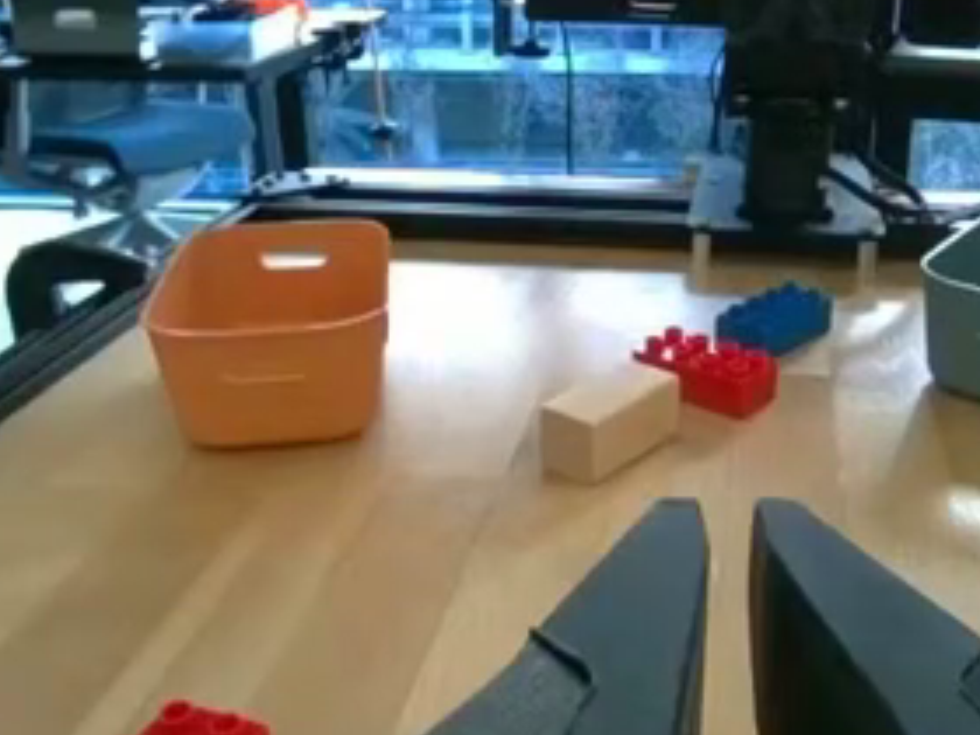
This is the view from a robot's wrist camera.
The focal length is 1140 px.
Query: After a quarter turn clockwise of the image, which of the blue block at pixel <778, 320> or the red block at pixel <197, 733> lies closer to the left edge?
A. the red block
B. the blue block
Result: A.
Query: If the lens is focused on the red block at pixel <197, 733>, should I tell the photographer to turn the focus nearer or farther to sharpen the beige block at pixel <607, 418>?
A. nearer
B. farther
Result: B.
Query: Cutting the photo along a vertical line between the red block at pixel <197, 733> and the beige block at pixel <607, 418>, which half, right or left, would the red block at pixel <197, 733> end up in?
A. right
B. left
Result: B.
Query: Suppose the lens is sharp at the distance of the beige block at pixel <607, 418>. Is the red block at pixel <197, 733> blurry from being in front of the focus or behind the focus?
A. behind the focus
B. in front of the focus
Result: B.
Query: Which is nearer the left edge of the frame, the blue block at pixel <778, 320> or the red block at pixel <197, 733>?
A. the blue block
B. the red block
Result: B.
